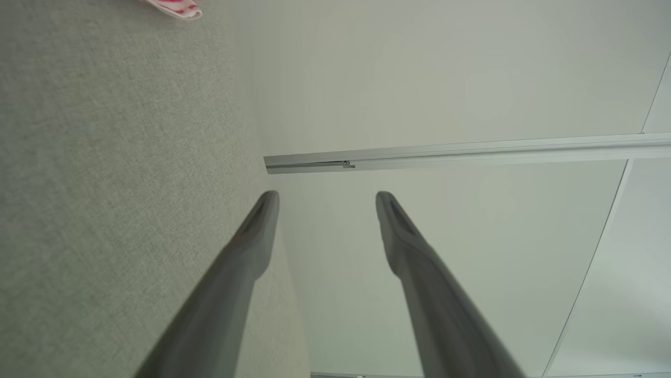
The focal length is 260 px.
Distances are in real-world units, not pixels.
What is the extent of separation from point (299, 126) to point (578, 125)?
0.74 metres

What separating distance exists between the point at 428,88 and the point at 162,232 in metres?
0.63

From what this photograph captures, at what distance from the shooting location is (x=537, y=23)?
0.56m

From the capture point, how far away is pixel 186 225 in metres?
0.21

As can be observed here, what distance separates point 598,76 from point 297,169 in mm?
812

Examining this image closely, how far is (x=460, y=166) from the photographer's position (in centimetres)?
72.6

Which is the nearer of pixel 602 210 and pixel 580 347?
pixel 602 210

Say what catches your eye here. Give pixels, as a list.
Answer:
- garment [175, 9]

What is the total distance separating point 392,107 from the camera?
65.7 cm

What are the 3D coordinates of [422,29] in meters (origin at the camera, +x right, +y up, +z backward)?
(0.198, 0.345, -0.581)

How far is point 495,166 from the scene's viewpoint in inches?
28.27

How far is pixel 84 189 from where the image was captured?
13.4cm

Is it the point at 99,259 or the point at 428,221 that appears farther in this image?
the point at 428,221

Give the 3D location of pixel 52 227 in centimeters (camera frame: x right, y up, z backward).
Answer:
(-13.9, -2.3, -11.9)

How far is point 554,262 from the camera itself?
830mm

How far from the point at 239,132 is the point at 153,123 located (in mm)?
147

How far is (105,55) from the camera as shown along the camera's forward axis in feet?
0.49

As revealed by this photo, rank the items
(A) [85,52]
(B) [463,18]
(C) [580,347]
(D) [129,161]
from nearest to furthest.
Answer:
(A) [85,52] < (D) [129,161] < (B) [463,18] < (C) [580,347]
